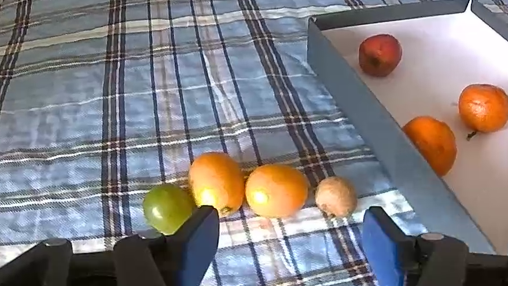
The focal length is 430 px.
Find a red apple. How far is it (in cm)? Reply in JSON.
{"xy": [380, 54], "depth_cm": 32.0}
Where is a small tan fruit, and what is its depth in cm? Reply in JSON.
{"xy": [335, 196], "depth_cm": 23.7}
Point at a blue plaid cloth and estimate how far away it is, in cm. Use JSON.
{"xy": [72, 111], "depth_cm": 29.2}
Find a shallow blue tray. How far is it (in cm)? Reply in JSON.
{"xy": [354, 94], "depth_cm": 28.1}
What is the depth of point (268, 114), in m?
0.300
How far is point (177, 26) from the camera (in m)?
0.375
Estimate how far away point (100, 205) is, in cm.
23.8
